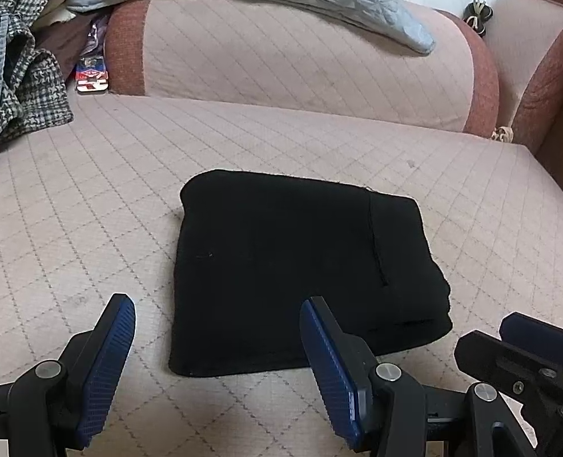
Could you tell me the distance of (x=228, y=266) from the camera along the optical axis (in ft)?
0.779

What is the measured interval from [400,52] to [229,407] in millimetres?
614

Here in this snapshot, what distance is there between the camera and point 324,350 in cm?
9.5

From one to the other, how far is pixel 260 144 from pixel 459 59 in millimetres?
465

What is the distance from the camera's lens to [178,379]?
21.1 centimetres

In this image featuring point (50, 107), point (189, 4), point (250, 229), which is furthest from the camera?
point (189, 4)

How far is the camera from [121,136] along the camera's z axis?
1.428 feet

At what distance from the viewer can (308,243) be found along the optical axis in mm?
261

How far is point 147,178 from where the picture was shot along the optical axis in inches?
14.56

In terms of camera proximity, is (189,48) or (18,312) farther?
(189,48)

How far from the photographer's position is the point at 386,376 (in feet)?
0.259

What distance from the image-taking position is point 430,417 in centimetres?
7.0

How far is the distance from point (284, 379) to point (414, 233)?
0.156 meters

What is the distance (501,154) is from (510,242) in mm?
294

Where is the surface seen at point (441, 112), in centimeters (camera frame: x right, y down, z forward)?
(32.2, -21.9, 61.3)

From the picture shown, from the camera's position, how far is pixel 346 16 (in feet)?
1.735

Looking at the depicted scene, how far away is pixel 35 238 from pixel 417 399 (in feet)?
1.091

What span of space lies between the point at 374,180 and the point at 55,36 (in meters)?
0.587

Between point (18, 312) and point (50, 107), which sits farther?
point (50, 107)

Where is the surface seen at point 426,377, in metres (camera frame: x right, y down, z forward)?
(0.116, 0.113, 0.238)

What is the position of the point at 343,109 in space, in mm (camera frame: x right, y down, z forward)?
(118, -214, 609)

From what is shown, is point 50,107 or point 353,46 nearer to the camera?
point 50,107

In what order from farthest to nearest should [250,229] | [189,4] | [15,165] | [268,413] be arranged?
[189,4] > [15,165] > [250,229] > [268,413]
